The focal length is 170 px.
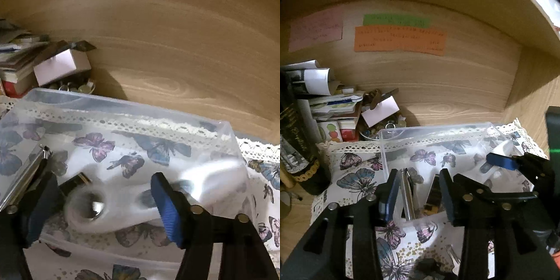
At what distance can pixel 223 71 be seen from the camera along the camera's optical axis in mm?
266

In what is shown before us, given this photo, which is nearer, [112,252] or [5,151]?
[112,252]

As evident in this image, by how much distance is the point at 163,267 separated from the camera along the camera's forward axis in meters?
0.135

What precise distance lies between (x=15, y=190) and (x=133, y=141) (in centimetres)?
16.9

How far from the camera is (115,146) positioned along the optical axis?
23.6cm

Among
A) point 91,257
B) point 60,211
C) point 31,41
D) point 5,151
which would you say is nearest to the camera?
point 91,257

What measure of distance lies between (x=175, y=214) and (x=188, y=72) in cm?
25.9

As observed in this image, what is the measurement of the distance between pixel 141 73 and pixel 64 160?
0.196 metres

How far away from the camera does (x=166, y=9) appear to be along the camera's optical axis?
0.207 m

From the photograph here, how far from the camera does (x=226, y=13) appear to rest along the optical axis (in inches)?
7.64

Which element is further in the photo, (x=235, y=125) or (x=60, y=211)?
(x=235, y=125)

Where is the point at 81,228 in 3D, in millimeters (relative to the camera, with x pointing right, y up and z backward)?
(-51, -86, -141)

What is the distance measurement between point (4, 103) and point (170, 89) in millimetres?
294

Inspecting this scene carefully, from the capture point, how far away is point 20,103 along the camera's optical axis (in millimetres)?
161

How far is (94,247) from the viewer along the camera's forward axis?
0.138 m

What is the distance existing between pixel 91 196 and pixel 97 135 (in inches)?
4.16

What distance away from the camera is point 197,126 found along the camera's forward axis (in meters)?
0.207

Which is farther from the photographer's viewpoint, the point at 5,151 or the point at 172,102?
the point at 172,102

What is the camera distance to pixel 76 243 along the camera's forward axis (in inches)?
5.37

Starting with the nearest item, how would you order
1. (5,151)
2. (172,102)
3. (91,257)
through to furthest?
(91,257), (5,151), (172,102)

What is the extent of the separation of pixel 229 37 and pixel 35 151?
1.153 ft

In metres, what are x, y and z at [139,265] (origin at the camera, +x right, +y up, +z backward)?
(0.007, -0.120, -0.134)

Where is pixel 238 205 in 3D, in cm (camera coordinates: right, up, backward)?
(14.2, -8.9, -19.7)
